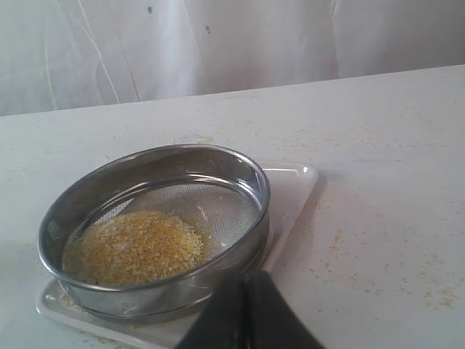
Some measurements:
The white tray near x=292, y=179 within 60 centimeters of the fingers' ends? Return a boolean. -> True
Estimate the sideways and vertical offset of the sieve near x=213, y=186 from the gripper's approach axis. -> Left 2.5 centimeters, down 8.7 centimeters
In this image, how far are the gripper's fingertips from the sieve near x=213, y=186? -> 35.2 centimeters
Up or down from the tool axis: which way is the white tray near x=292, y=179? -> Down
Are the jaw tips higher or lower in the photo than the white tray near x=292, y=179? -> Lower
